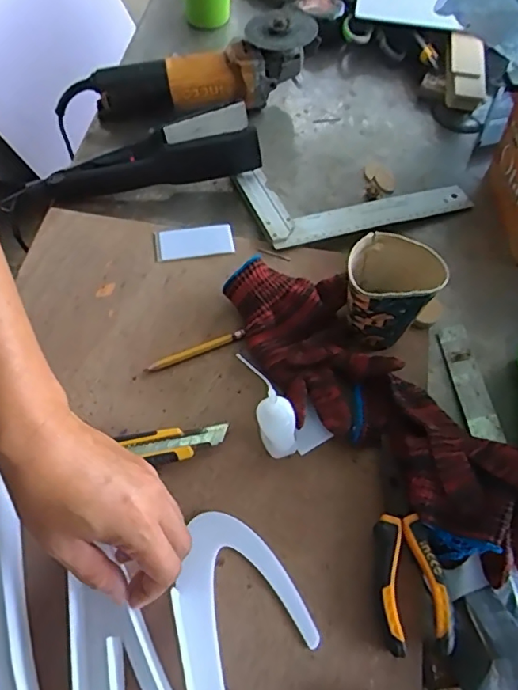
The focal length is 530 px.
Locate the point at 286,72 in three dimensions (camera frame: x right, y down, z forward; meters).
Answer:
(0.034, -0.342, 0.665)

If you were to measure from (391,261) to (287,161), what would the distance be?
0.265 metres

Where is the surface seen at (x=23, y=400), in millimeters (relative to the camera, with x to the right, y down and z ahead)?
(-144, 34, 324)

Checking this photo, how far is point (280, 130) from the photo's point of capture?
0.700 m

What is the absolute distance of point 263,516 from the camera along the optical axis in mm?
437

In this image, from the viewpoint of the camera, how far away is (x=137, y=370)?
49.3cm

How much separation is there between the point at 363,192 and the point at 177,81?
10.60 inches

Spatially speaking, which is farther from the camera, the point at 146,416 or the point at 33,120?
the point at 33,120

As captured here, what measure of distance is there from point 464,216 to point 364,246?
22.0 centimetres

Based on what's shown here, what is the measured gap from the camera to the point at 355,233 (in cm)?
57.4

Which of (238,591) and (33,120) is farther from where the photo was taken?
(33,120)

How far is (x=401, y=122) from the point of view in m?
0.711

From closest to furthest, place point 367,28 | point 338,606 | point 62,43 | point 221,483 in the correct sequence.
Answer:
1. point 338,606
2. point 221,483
3. point 367,28
4. point 62,43

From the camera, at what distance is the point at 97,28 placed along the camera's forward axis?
66.29 inches

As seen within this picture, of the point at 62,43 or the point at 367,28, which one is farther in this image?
the point at 62,43

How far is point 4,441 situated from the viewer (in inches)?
12.52

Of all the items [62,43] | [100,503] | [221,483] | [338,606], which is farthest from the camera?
[62,43]

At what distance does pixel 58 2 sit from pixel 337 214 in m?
1.541

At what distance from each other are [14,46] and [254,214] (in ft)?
5.022

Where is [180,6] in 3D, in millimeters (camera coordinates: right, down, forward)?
(-114, -497, 779)

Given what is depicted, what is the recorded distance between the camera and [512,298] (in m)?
0.571

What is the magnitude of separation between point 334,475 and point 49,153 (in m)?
1.669

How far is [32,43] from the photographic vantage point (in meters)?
1.661
